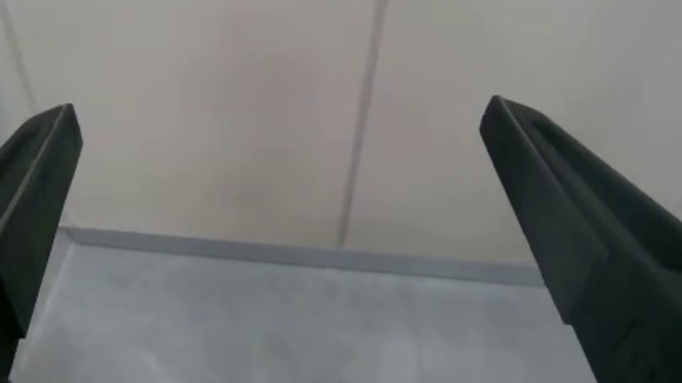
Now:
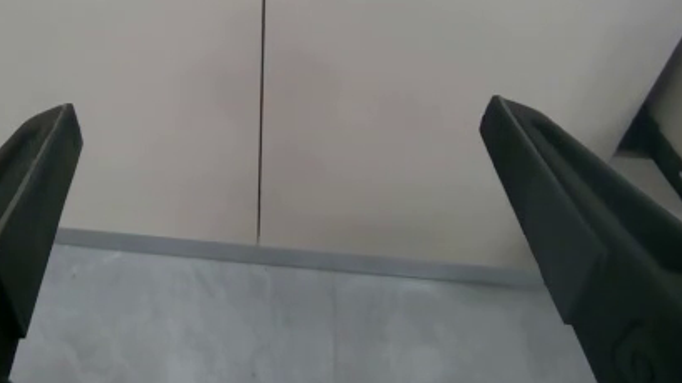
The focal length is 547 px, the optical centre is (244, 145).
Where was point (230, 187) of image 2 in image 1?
[318, 191]
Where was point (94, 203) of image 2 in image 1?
[175, 208]
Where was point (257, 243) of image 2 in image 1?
[336, 247]
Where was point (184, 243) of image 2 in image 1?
[253, 247]
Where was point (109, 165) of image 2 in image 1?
[196, 169]
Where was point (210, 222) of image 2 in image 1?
[292, 226]
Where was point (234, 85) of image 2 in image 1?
[338, 89]
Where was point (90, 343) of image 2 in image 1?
[166, 350]
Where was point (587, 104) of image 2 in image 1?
out of view
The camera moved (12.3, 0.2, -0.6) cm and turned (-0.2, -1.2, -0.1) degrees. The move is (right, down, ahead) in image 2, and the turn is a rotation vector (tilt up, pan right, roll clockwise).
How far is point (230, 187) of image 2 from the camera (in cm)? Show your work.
Match in image 1: (318, 191)
Lens distortion: small
With the camera's turn undone = (318, 191) rotated by (0.2, 1.2, 0.1) degrees = (330, 189)
Parallax in x = 330 − 230 = 100 px
Pixels from centre = 330 − 244 = 86 px
Depth = (focal length × move right − pixels from centre × move ahead) / parallax = (547 × 12.3 − 86 × (-0.6)) / 100 = (6728.1 − (-51.6)) / 100 = 6779.7 / 100 = 67.8 cm
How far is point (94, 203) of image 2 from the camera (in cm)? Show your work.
Match in image 1: (175, 208)
Lens distortion: small
With the camera's turn undone = (175, 208) rotated by (0.2, 1.2, 0.1) degrees = (187, 206)
Parallax in x = 187 − 94 = 93 px
Pixels from centre = 187 − 244 = -57 px
Depth = (focal length × move right − pixels from centre × move ahead) / parallax = (547 × 12.3 − (-57) × (-0.6)) / 93 = (6728.1 − 34.2) / 93 = 6693.9 / 93 = 72.0 cm
